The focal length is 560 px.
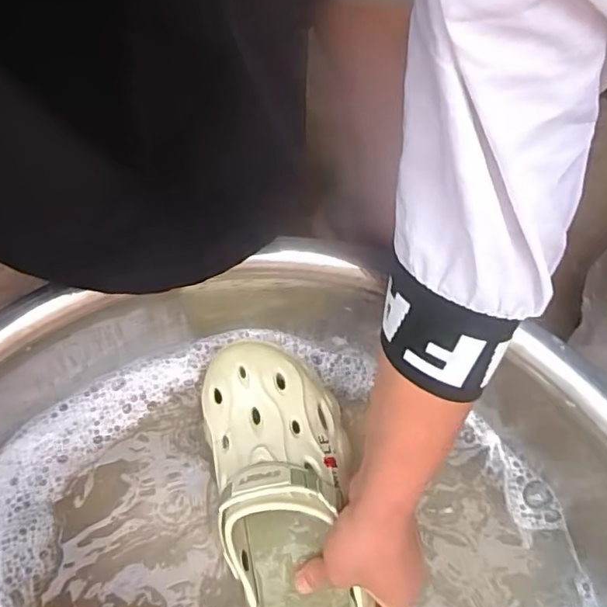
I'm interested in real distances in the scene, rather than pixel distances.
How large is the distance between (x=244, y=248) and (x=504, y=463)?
0.941ft

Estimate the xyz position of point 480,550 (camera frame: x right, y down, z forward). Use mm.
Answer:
(139, 196, 456)

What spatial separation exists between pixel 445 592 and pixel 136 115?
1.375ft

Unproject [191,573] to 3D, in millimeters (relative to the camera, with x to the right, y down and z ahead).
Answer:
(-91, 215, 439)

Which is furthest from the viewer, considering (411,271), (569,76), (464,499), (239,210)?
(464,499)

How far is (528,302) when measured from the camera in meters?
0.28

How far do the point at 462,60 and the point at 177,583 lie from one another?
1.362 feet

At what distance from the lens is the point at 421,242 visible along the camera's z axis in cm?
28.2

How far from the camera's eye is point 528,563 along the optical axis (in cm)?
45.2

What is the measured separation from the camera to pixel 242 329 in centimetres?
48.3

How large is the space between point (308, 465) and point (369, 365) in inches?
4.68

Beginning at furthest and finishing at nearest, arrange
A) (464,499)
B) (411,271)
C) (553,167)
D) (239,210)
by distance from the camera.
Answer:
(464,499) → (239,210) → (411,271) → (553,167)

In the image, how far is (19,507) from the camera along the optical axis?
1.370ft

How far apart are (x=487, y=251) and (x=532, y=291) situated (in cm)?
3.9

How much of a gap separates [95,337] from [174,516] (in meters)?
0.18

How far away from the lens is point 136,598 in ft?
1.39

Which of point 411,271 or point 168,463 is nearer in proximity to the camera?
point 411,271

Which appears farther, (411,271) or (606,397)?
(606,397)

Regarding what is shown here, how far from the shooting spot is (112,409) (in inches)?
18.17

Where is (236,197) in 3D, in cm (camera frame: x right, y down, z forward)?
(-4.4, -6.8, 35.2)

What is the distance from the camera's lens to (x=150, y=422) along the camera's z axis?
470mm

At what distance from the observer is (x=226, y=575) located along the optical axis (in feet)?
1.43
